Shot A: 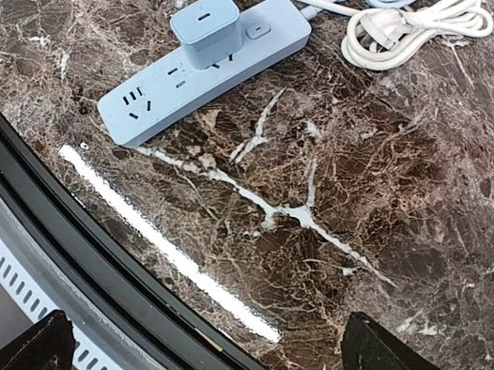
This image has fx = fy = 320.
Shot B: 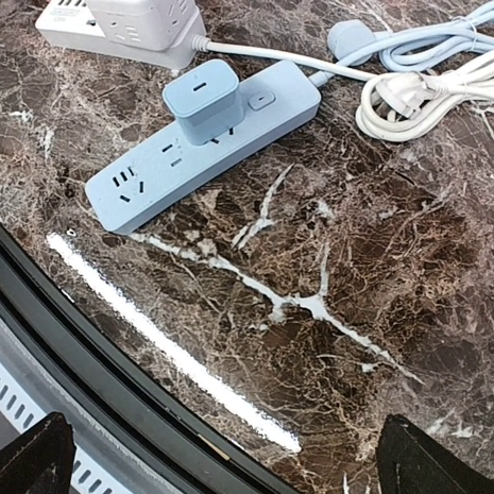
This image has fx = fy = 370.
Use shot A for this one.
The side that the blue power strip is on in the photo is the left.
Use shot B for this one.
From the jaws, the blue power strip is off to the left as seen in the photo.
